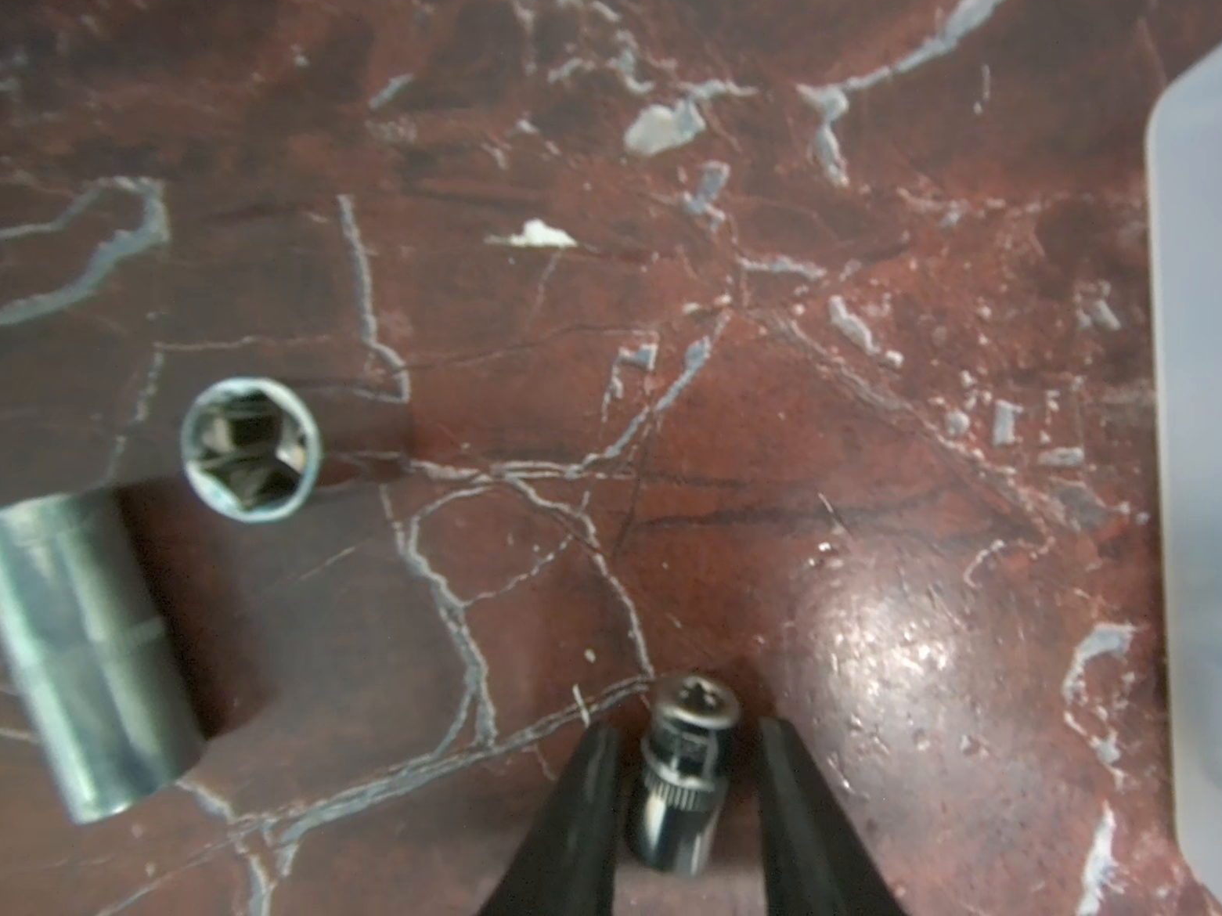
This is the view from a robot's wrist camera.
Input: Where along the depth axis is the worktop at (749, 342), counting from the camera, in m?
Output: 0.09 metres
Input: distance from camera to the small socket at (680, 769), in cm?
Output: 9 centimetres
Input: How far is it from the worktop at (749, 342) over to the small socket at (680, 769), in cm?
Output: 7 centimetres
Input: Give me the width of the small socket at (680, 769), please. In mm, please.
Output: 15 millimetres
